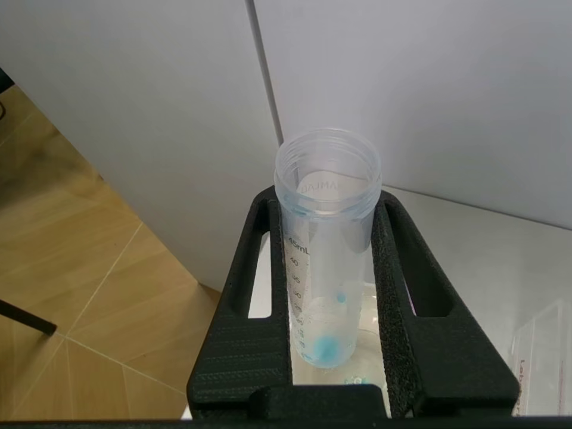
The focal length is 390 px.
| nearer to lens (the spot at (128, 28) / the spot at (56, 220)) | the spot at (128, 28) |
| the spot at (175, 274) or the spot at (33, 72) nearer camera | the spot at (33, 72) |
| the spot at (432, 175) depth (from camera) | 314 mm |
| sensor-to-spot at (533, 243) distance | 298 mm |
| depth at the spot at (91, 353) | 1155 mm |
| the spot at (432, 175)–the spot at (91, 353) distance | 1181 mm |
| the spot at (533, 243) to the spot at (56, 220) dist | 1577 mm |
